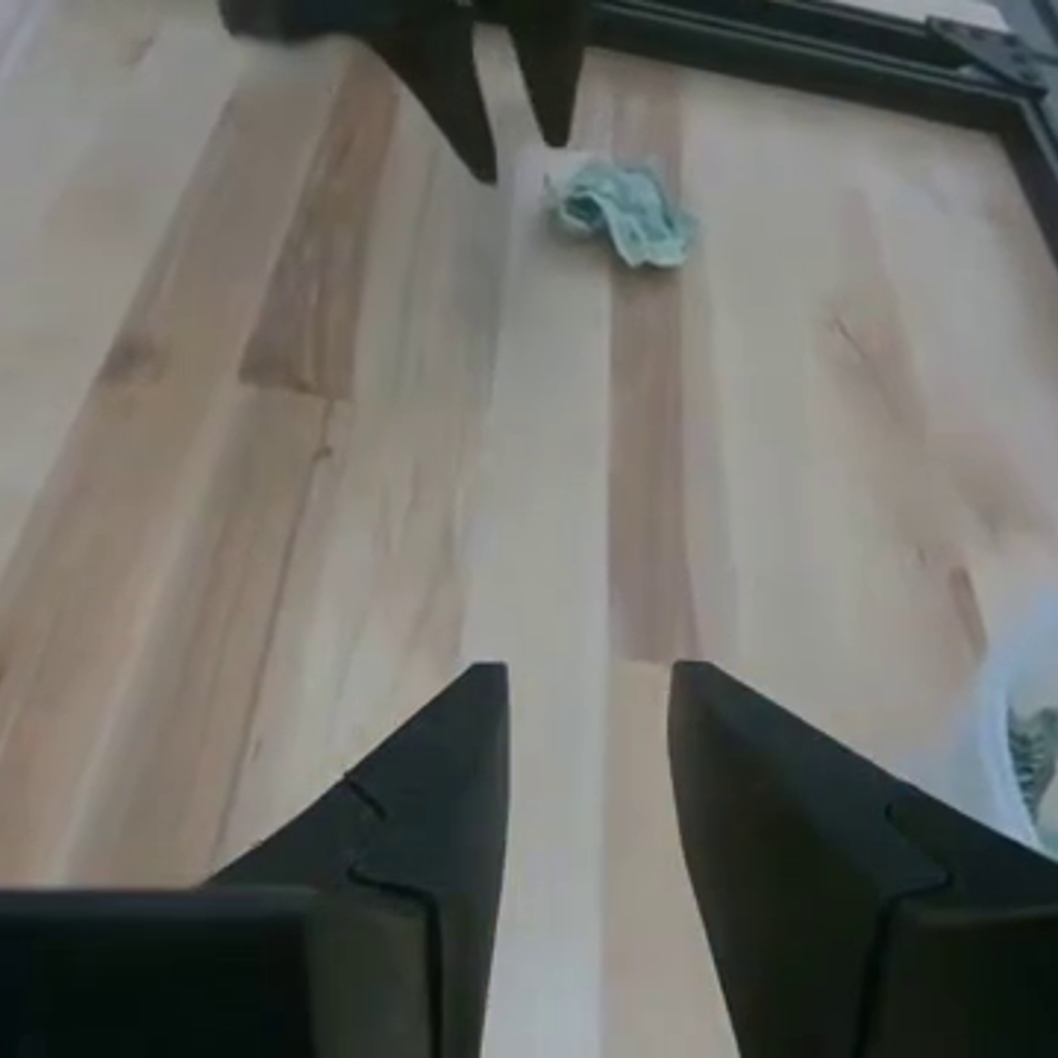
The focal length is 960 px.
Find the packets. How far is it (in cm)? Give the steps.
Pixel: (621, 204)
Opposite edges: (568, 176), (688, 244)
Size in pixels = √((688 − 568)² + (244 − 176)²) = 138 px
Real size ≈ 6.1 cm
Distance from the camera = focal length × real size / size in pixels = 960 × 6.1 / 138 = 42.4 cm
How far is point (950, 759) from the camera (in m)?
0.22
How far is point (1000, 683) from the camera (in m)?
0.20
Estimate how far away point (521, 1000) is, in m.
0.23
